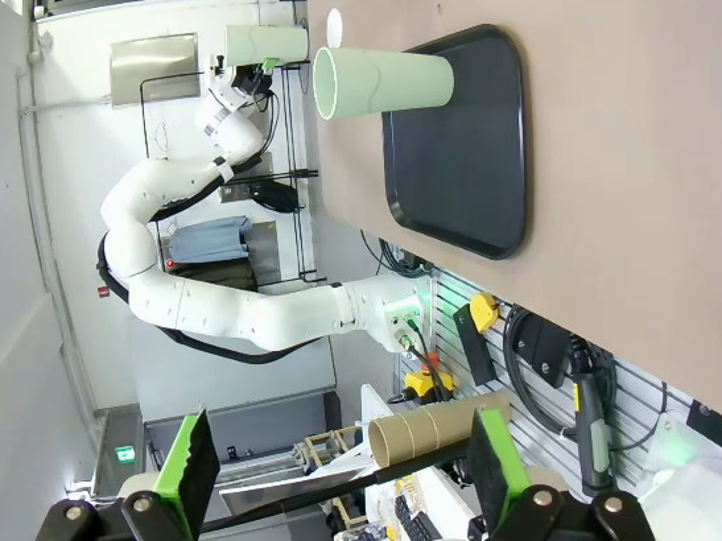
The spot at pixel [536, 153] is 0.00 metres above the table.
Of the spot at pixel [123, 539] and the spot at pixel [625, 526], the spot at pixel [123, 539] is higher.
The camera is 0.33 metres above the table.
